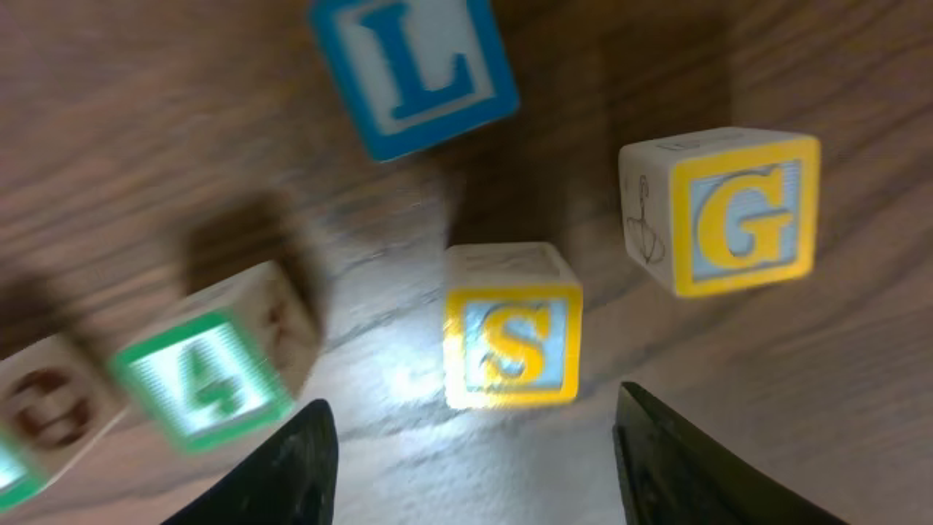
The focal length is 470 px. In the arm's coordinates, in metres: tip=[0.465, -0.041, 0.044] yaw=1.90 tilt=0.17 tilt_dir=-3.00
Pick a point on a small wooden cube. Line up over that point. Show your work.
Small wooden cube: pixel (513, 315)
Going straight down, the gripper lands at: (459, 396)
Offset right in the picture ≈ 0.011 m
Offset up in the picture ≈ 0.020 m
Picture right, in the arm's axes = (cos(yaw), sin(yaw)) = (cos(1.90), sin(1.90)) = (-0.323, 0.946)
Picture up, in the arm's axes = (-sin(yaw), cos(yaw)) = (-0.946, -0.323)
Move = offset right · picture right + offset up · picture up = 0.011 · (-0.323, 0.946) + 0.020 · (-0.946, -0.323) = (-0.022, 0.004) m
Target = tip + move = (0.465, -0.041) + (-0.022, 0.004) = (0.443, -0.037) m
Length of the move = √((-0.022)² + 0.004²) = 0.022 m
Lined up already (within 0.02 m)? 0.022 ≥ 0.02, so no
